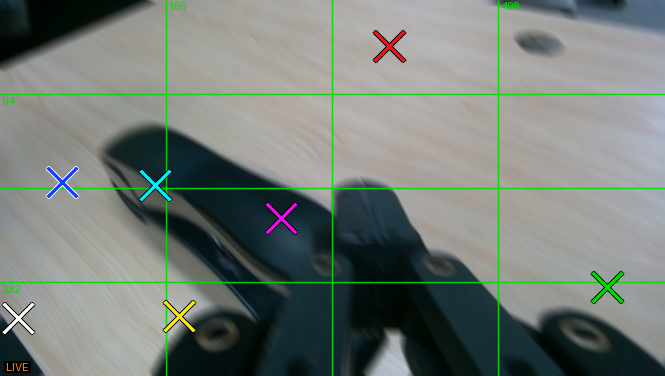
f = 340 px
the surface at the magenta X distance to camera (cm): 13
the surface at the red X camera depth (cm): 41
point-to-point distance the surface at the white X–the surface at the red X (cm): 42
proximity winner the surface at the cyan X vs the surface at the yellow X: surface at the cyan X
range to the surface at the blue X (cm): 29
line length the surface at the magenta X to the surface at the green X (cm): 21
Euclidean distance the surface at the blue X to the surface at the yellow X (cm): 18
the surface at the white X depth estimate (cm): 22
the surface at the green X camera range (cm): 21
